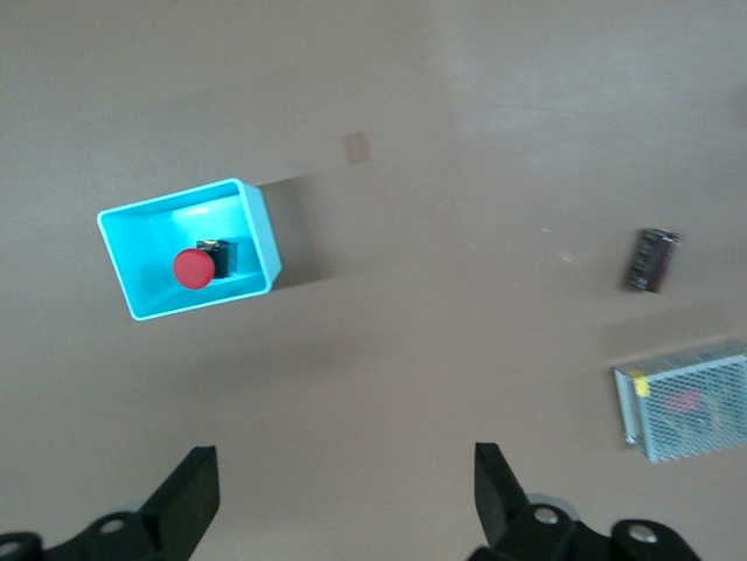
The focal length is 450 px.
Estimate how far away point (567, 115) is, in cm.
43.7
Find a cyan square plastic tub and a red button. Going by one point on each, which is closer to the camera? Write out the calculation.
Cyan square plastic tub: at (144, 233), depth ≈ 47.2 cm
Red button: at (193, 263), depth ≈ 41.3 cm
Comparison: 41.3 < 47.2
Answer: red button
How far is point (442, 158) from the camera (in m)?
0.453
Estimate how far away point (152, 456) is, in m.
0.552
